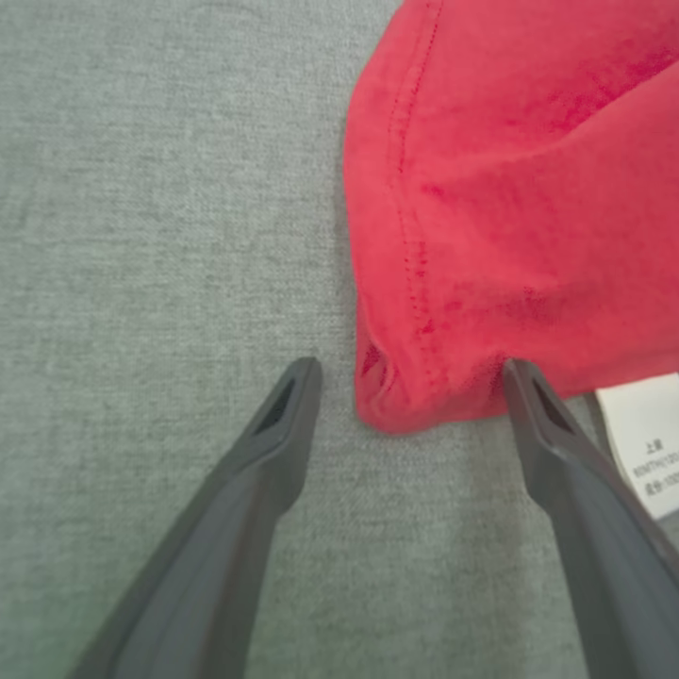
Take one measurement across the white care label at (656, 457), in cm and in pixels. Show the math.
Actual size ≈ 3.0 cm
Edges: (635, 382), (673, 512)
Apparent size = √((673 - 635)² + (512 - 382)²) = 135 px
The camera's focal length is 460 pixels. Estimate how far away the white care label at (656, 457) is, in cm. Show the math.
Depth = focal length · actual size / apparent size = 460 · 3.0 / 135 = 10.2 cm
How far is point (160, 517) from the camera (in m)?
0.080
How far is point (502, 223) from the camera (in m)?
0.116
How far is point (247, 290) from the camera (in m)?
0.101
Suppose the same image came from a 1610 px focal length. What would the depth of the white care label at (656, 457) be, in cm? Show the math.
Depth = focal length · actual size / apparent size = 1610 · 3.0 / 135 = 35.8 cm
